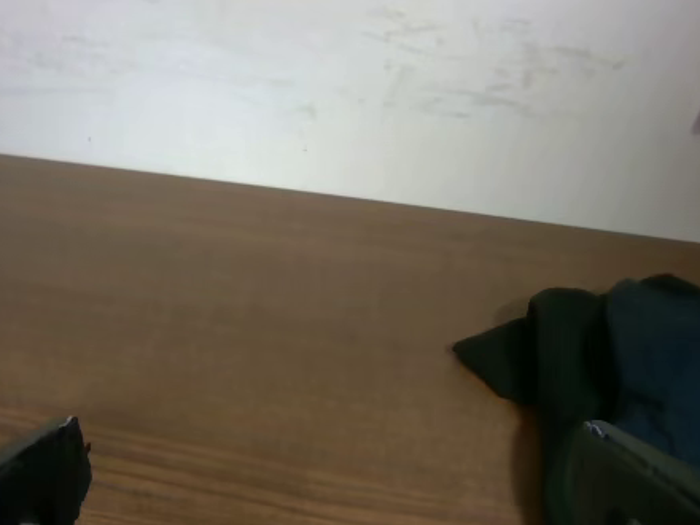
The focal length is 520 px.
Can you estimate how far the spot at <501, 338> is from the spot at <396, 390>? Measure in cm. Approx. 10.1 centimetres
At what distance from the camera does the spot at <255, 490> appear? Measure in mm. Approx. 272 millimetres
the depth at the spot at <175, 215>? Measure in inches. Approx. 20.9 inches
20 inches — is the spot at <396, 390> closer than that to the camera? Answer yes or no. Yes
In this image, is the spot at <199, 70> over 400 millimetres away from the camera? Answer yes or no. Yes
